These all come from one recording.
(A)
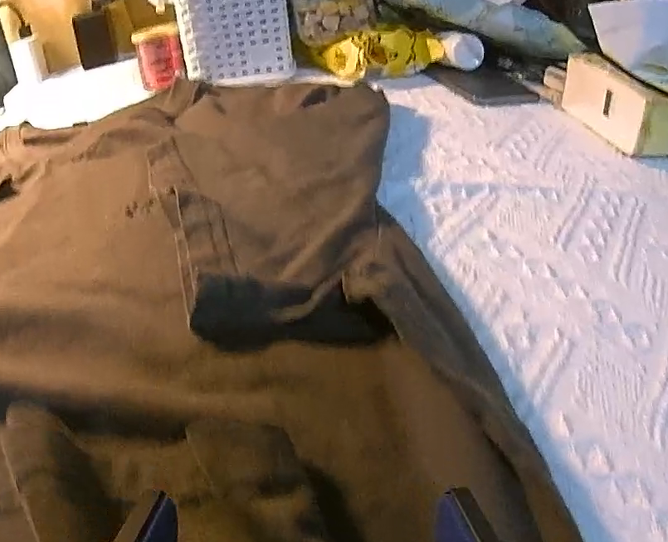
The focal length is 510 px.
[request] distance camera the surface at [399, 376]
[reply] Approximately 0.16 meters
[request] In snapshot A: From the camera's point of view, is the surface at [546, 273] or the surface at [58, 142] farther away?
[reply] The surface at [58, 142]
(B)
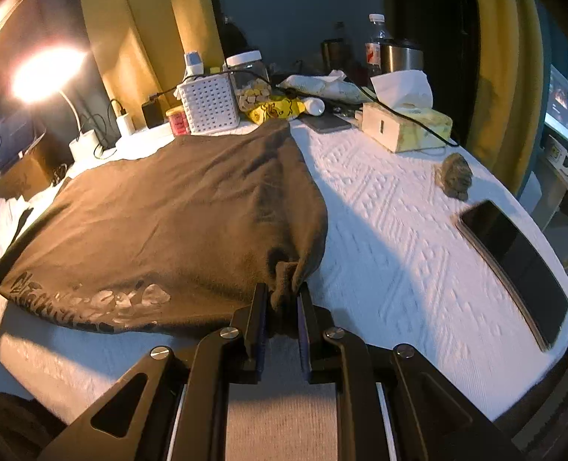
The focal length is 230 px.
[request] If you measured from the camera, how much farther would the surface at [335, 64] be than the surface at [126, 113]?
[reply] Approximately 0.14 meters
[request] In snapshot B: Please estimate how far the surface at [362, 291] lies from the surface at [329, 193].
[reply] Approximately 0.11 meters
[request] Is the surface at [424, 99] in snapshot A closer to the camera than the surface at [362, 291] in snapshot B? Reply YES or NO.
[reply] NO
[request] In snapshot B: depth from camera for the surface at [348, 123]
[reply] Approximately 0.34 meters
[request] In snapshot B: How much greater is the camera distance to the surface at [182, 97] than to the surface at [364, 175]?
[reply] Approximately 0.10 meters
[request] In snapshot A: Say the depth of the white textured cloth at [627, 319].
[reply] Approximately 0.18 meters
